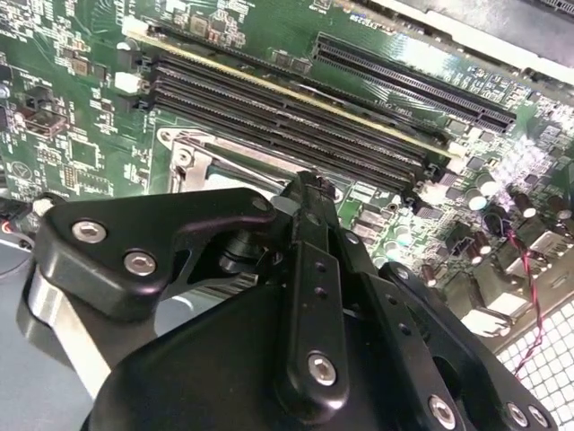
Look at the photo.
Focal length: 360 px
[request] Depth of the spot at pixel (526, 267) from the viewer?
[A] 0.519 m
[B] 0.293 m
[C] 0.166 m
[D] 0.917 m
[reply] [C]
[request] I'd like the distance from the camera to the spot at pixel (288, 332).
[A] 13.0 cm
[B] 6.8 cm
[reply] [B]
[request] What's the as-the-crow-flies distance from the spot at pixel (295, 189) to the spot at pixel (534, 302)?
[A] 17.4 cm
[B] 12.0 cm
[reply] [B]
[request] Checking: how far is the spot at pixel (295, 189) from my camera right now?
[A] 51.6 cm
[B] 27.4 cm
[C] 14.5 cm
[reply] [C]
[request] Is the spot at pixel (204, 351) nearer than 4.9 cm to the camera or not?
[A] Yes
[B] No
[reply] [B]
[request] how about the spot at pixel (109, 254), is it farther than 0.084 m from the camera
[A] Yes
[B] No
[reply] [B]
